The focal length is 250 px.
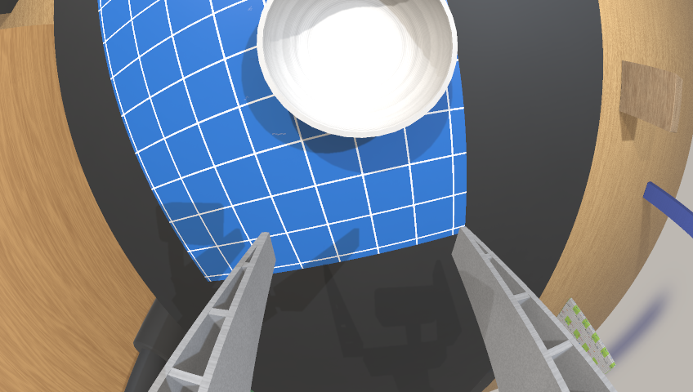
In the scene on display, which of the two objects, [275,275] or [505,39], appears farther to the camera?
[275,275]

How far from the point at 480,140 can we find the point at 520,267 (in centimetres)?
17.6

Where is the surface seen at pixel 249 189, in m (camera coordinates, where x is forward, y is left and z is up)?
(0.165, 0.068, 0.005)

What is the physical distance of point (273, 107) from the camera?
5.53 inches

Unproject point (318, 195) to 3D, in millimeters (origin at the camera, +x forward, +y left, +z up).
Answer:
(171, 19, 0)

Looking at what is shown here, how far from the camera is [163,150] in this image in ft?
0.478

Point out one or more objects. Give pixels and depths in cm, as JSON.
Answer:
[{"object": "bowl", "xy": [357, 61], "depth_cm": 12.7}]

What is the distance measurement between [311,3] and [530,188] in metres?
0.220

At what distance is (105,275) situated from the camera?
0.307 m

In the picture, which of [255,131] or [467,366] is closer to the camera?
[255,131]

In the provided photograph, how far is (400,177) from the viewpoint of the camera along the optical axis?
0.168 metres

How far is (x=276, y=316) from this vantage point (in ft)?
0.774

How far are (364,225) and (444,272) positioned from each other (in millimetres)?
100

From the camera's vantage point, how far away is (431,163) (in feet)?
0.538

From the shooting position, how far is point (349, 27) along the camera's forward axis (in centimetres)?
11.7

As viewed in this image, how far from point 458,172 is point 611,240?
2.391 m

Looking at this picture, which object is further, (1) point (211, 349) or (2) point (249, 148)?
(2) point (249, 148)

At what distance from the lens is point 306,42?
0.391ft
